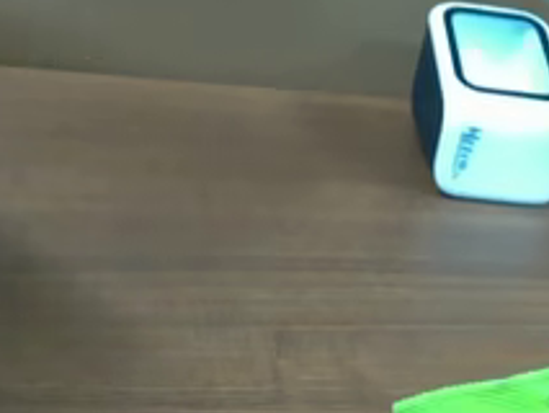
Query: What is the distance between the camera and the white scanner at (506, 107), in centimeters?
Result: 51.0 centimeters from the camera.
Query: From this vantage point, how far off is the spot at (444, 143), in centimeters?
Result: 51.4 centimeters or so.
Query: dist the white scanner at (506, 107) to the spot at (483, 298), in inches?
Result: It comes to 5.2 inches.
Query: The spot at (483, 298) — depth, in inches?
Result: The camera is 17.3 inches from the spot at (483, 298).
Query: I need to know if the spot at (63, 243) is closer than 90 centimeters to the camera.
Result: yep
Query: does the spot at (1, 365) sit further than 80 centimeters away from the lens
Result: nope
